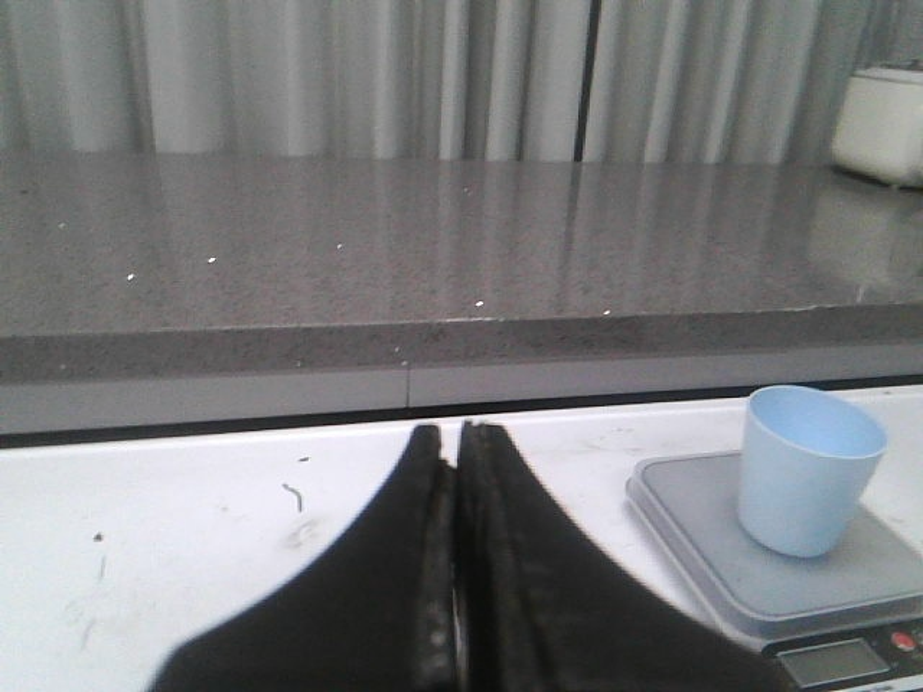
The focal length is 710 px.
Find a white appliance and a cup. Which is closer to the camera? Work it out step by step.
White appliance: at (880, 129), depth: about 116.0 cm
Cup: at (789, 454), depth: about 39.5 cm
Compare the depths: 39.5 < 116.0
Closer: cup
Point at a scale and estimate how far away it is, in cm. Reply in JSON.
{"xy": [834, 619], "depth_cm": 39.8}
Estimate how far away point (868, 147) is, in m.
1.185
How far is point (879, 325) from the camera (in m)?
0.679
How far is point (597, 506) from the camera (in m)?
0.520
